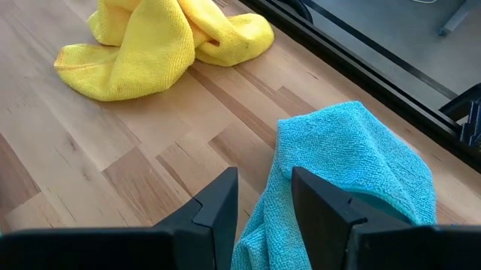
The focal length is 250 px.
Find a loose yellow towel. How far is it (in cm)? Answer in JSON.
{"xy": [143, 52], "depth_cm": 24.8}
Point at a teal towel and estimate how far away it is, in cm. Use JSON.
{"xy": [353, 150], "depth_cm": 19.5}
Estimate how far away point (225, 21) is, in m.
0.27
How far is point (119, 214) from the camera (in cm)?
20.7
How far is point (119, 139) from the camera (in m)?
0.24
